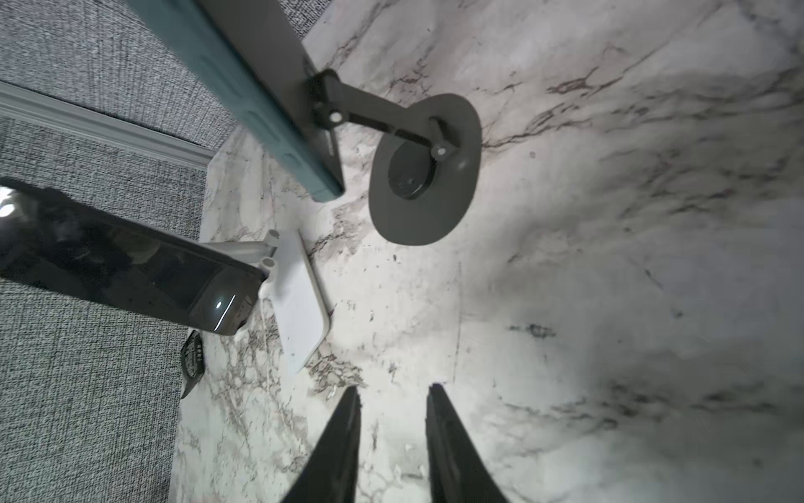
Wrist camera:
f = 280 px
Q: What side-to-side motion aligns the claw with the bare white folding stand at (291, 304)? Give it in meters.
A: 0.082 metres to the left.
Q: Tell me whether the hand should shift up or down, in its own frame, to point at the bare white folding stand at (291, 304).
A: Down.
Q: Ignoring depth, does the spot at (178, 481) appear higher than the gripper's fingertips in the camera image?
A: No.
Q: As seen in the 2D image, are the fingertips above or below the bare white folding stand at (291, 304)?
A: Below.
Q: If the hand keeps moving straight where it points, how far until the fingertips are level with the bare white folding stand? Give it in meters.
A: About 0.132 metres.
